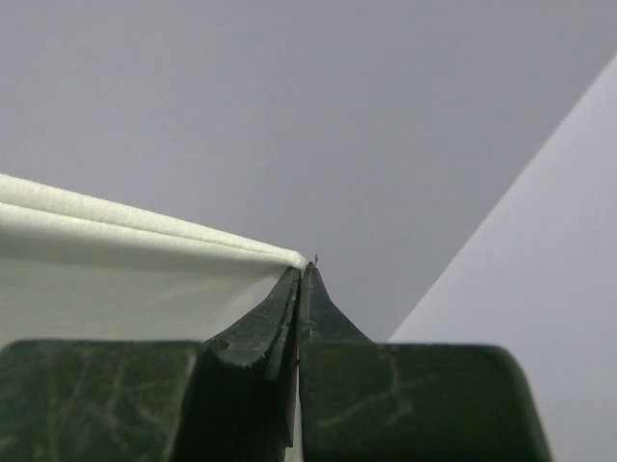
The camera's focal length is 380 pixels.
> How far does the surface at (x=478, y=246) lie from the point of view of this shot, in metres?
0.481 metres.
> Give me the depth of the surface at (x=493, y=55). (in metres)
0.380 metres.
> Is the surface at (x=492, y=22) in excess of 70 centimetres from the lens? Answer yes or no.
No.
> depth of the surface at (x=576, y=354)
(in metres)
0.341 metres.
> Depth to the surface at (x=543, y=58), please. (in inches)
15.5 inches.
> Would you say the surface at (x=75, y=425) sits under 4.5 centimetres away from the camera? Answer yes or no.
Yes.
